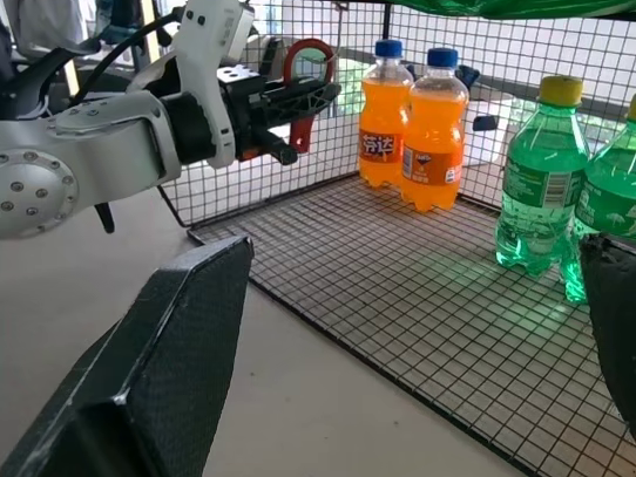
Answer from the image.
the cap at pixel column 559, row 90 depth:
31.9 centimetres.
width across the cap at pixel column 559, row 90:
2.7 centimetres.
